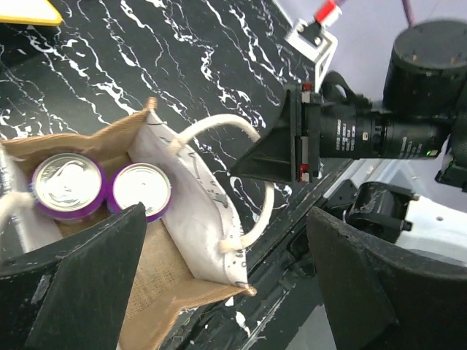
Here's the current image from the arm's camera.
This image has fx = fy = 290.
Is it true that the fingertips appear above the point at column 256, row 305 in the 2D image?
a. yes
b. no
a
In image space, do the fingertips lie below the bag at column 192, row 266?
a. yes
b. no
b
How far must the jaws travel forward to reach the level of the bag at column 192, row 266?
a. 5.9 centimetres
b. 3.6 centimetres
a
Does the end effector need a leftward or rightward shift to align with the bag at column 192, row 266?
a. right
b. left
b
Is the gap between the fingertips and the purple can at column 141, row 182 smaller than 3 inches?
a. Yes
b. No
b
